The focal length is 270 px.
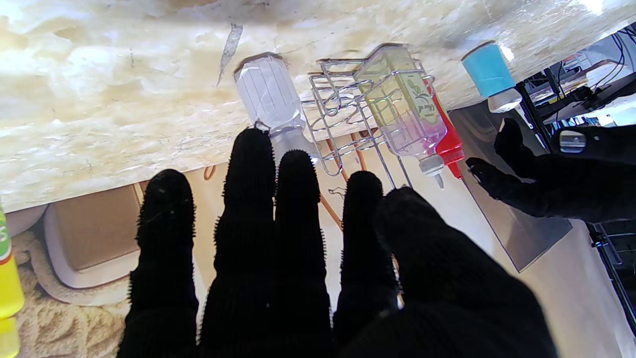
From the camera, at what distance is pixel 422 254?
68 mm

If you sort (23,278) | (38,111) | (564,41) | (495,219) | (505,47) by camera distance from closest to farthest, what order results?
(38,111), (23,278), (505,47), (564,41), (495,219)

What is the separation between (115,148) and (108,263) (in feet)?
0.50

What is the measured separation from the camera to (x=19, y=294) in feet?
0.39

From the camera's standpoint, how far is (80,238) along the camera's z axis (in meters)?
0.32

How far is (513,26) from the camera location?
33.8cm

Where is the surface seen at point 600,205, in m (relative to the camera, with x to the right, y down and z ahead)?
(0.228, 0.022, 0.206)

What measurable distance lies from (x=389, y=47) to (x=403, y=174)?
410 mm

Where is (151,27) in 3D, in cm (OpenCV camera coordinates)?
(-8.3, -8.1, 14.6)

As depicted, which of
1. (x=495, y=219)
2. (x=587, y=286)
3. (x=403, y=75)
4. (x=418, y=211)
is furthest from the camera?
(x=587, y=286)

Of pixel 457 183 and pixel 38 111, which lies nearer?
pixel 38 111

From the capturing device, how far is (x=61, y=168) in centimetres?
25.1

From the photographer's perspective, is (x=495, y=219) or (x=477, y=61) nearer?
(x=477, y=61)

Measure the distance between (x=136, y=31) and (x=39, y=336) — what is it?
315mm

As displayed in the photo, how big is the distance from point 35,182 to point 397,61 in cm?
36.4

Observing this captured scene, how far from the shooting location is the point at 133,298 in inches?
3.52

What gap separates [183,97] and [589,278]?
1135 mm

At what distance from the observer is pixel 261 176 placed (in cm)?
9.3

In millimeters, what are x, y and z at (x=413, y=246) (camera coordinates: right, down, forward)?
(28, 18, 70)

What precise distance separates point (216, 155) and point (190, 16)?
0.835ft

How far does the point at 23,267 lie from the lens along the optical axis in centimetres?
28.2

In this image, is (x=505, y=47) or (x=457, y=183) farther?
(x=457, y=183)

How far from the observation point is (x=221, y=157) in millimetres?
403
